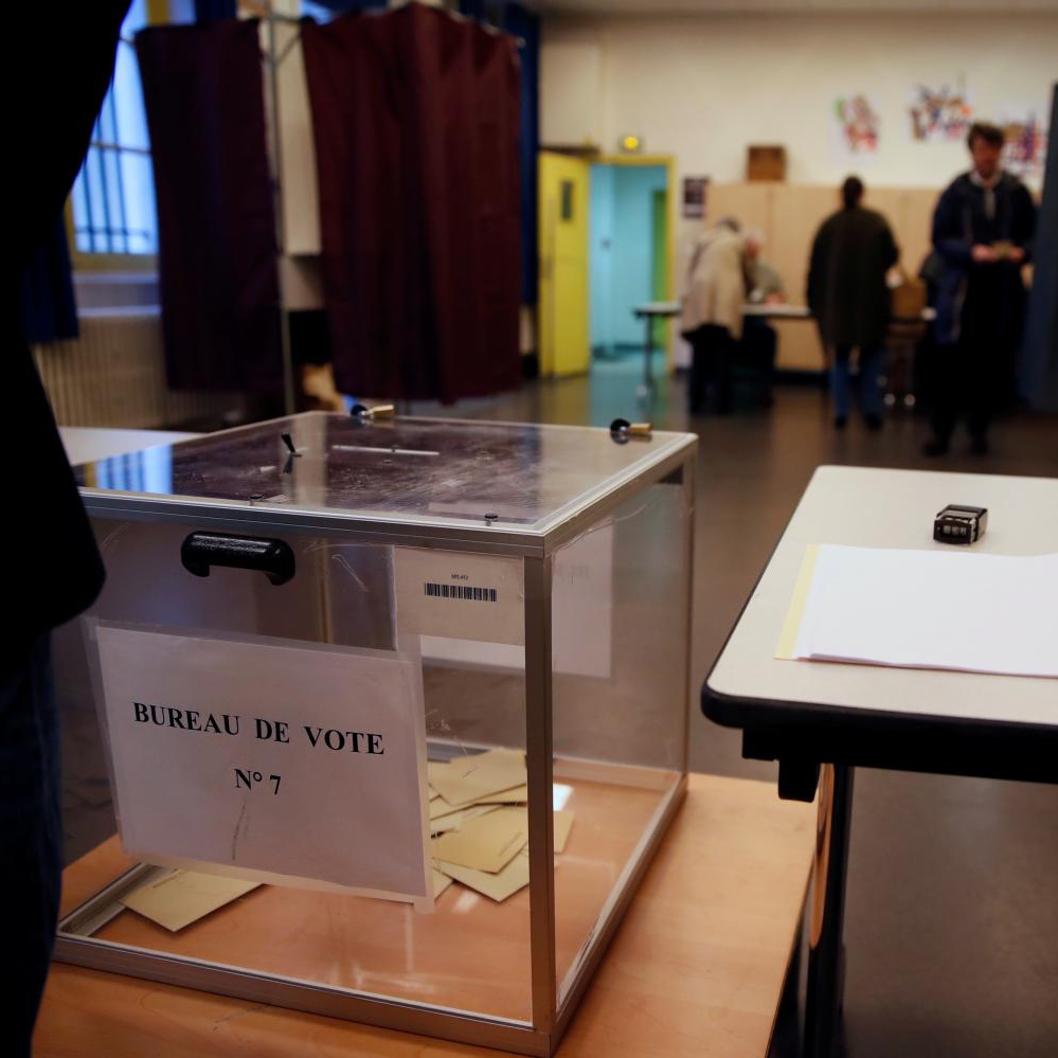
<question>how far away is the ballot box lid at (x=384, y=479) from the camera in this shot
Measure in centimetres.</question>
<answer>135.0 centimetres</answer>
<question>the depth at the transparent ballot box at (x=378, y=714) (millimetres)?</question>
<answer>1194 millimetres</answer>
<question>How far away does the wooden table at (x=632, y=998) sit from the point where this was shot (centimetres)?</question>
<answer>133.4 centimetres</answer>
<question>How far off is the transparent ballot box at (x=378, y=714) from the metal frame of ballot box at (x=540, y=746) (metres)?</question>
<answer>0.142 metres</answer>
